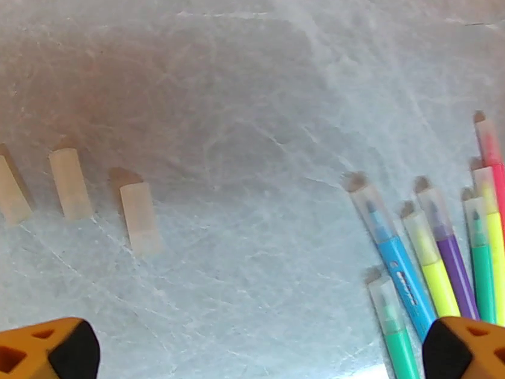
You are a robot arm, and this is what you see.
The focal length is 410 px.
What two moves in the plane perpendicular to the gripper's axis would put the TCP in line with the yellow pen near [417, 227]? To line the gripper up with the yellow pen near [417, 227] in its own frame, it should move 117 millimeters to the right and 76 millimeters down.
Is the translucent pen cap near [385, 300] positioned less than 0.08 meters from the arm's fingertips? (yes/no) no
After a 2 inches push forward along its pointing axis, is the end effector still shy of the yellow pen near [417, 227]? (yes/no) yes
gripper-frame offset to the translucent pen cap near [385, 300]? It's 91 millimeters to the right, 105 millimeters down and 88 millimeters forward in the gripper's frame.
